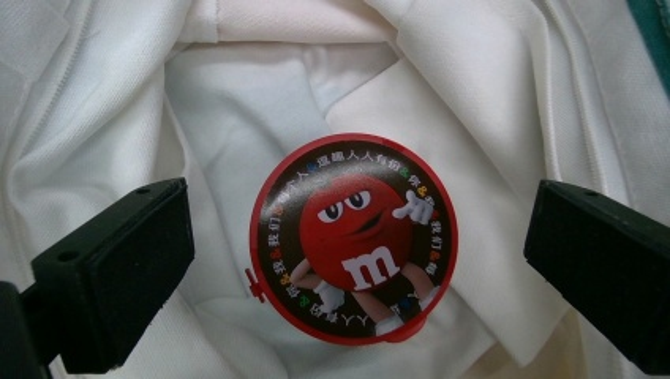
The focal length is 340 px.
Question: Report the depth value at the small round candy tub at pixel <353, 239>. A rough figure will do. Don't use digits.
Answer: one hundred three millimetres

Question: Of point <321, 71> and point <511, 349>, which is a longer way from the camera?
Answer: point <321, 71>

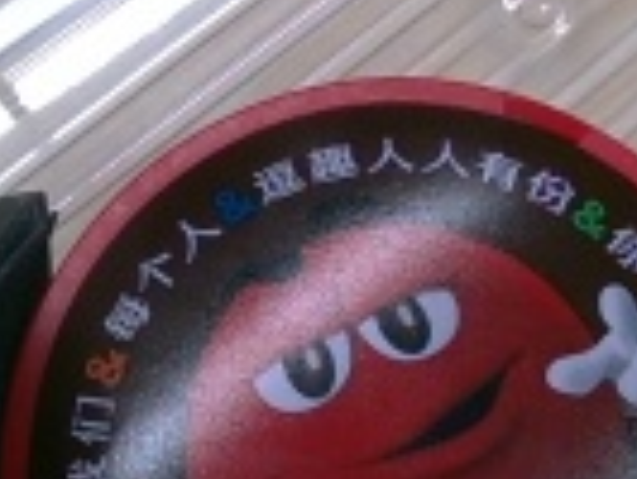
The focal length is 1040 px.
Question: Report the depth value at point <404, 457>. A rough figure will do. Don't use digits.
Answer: seventy millimetres

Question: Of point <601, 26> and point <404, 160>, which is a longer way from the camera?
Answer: point <601, 26>

